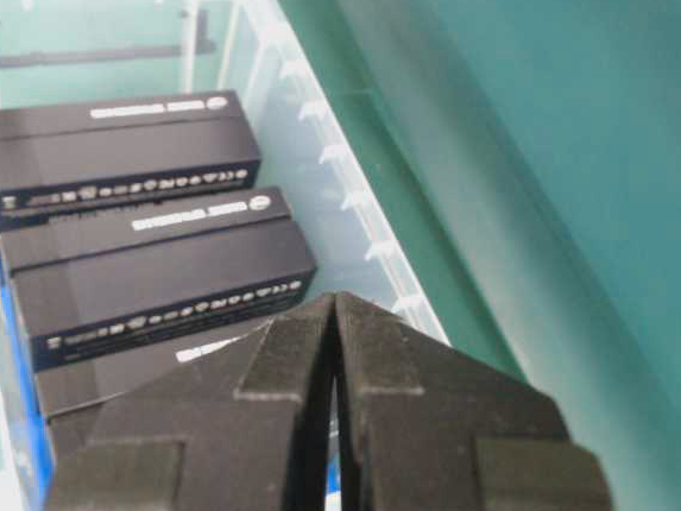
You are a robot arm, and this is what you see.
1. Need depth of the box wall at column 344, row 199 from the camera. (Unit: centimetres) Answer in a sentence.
The camera depth at the box wall at column 344, row 199 is 38.0 cm.
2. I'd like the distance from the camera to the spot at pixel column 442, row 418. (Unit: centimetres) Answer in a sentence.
Relative to the camera, the spot at pixel column 442, row 418 sits at a depth of 8.4 cm.
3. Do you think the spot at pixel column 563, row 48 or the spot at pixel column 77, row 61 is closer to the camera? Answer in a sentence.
Of the spot at pixel column 563, row 48 and the spot at pixel column 77, row 61, the lower depth value goes to the spot at pixel column 77, row 61.
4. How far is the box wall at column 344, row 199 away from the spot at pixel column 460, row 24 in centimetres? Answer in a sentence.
A straight line from the box wall at column 344, row 199 to the spot at pixel column 460, row 24 would be 26.6 cm long.
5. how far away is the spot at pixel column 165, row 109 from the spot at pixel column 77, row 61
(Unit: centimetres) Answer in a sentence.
Measured point to point, the spot at pixel column 77, row 61 and the spot at pixel column 165, row 109 are 6.4 cm apart.
